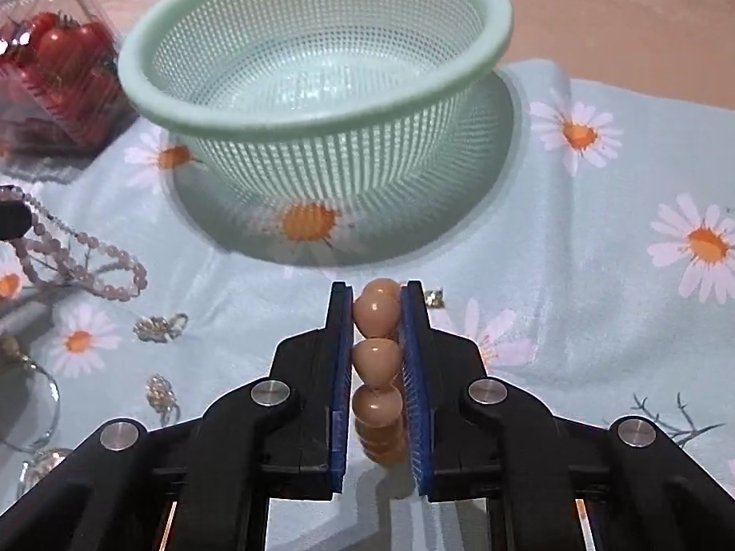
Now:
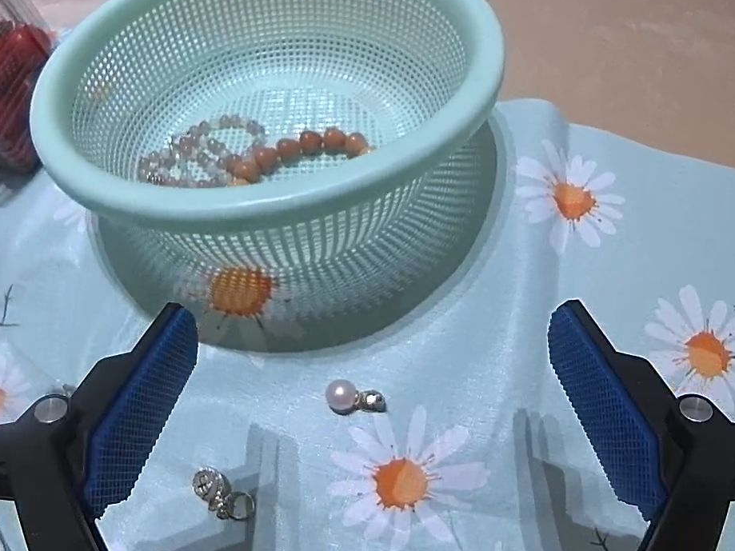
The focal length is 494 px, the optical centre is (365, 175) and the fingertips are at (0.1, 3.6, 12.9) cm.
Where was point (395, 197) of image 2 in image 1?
[438, 115]
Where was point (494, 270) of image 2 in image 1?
[521, 187]
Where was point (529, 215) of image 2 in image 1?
[544, 144]
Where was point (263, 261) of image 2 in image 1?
[331, 187]
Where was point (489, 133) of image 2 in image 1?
[503, 87]
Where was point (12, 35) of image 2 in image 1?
[80, 29]
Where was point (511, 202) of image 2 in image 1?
[528, 135]
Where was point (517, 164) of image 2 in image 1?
[529, 107]
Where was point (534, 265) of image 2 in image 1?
[553, 182]
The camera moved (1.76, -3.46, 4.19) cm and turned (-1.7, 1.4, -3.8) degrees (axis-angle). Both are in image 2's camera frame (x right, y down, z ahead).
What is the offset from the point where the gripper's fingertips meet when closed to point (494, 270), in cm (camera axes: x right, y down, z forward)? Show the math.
Match in image 1: (521, 187)
Lens distortion: small
Corrected for the turn = (521, 187) rotated by (1.7, -1.4, 3.8) degrees = (507, 182)
Disparity in y = 182 - 270 = -88 px
Pixels from centre = 182 - 175 = 7 px
Depth = (focal length × move down - pixels from centre × move ahead) / disparity = (494 × (-3.46) - 7 × 4.19) / (-88) = (-1709.24 - 29.33) / (-88) = -1738.57 / (-88) = 19.8 cm
Right of the camera ≈ 5.4 cm
Down from the camera ≈ 4.0 cm
Offset = (right, down, depth) - fingertips = (5.4, 4.0, 19.8) - (0.1, 3.6, 12.9) = (5.3, 0.4, 6.9) cm
Is that point where the fingertips would close? no
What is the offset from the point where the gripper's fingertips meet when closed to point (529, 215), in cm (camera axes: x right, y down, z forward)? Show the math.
Match in image 1: (544, 144)
Lens distortion: small
Corrected for the turn = (544, 144) rotated by (1.7, -1.4, 3.8) degrees = (533, 141)
Disparity in y = 141 - 215 = -74 px
Pixels from centre = 141 - 175 = -34 px
Depth = (focal length × move down - pixels from centre × move ahead) / disparity = (494 × (-3.46) - (-34) × 4.19) / (-74) = (-1709.24 - (-142.46)) / (-74) = -1566.78 / (-74) = 21.2 cm
Right of the camera ≈ 7.3 cm
Down from the camera ≈ 1.8 cm
Offset = (right, down, depth) - fingertips = (7.3, 1.8, 21.2) - (0.1, 3.6, 12.9) = (7.2, -1.8, 8.3) cm
Is that point where the fingertips would close? no
